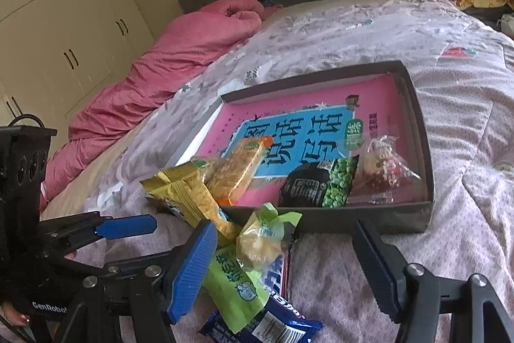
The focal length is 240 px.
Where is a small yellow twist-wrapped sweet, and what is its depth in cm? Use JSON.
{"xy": [257, 244], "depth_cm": 15.2}
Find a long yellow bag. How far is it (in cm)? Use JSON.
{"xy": [190, 196], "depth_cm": 13.9}
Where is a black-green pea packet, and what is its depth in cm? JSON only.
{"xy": [319, 186], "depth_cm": 17.7}
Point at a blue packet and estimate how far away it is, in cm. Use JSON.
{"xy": [265, 340], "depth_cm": 11.7}
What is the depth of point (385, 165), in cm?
16.0
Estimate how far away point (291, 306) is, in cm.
14.3
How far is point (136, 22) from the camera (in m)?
2.073
